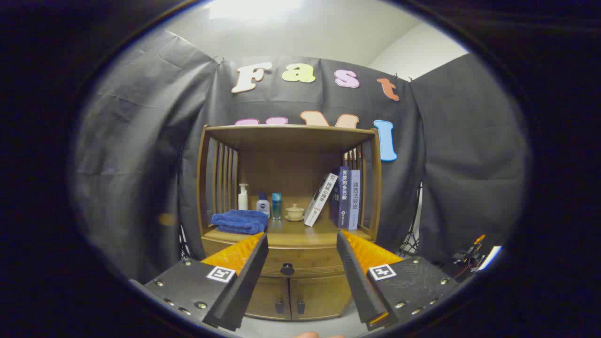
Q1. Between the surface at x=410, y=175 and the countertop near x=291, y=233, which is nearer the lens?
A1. countertop near x=291, y=233

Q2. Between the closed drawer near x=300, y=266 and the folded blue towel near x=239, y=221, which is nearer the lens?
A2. closed drawer

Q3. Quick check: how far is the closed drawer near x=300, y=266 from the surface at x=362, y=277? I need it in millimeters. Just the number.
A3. 404

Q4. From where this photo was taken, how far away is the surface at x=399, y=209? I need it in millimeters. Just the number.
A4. 849

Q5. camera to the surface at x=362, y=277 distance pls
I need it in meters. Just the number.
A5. 0.065

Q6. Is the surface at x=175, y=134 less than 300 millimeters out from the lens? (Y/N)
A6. N.

